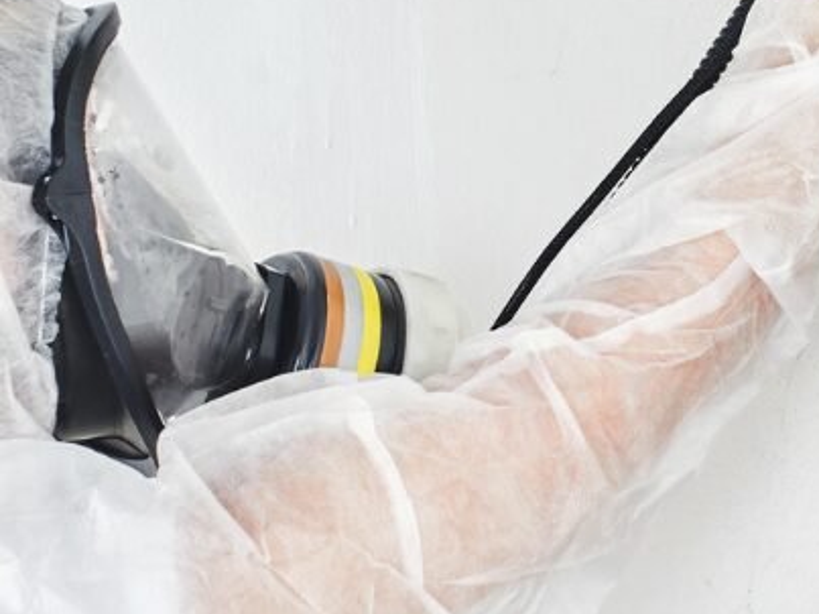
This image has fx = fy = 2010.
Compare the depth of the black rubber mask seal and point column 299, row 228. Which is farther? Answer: Point column 299, row 228 is further away.
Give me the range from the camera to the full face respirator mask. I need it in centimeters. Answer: The full face respirator mask sits about 97.5 centimeters away.
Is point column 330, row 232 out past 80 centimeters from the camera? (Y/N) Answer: Y.
